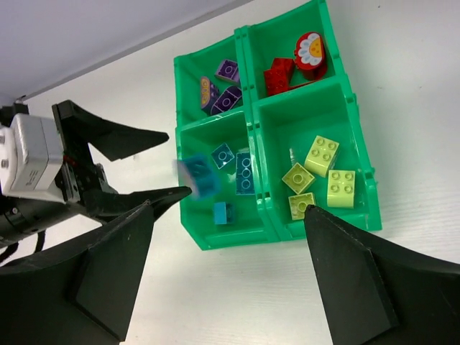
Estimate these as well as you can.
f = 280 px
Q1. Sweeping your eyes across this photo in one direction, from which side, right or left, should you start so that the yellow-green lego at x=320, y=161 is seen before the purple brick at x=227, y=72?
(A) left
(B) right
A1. B

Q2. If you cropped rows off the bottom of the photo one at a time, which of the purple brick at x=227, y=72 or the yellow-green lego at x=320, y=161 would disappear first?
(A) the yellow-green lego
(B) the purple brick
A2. A

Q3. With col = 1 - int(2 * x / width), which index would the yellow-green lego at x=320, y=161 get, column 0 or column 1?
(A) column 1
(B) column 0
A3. B

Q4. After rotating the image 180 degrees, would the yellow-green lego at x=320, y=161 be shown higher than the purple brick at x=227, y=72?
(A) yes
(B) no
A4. A

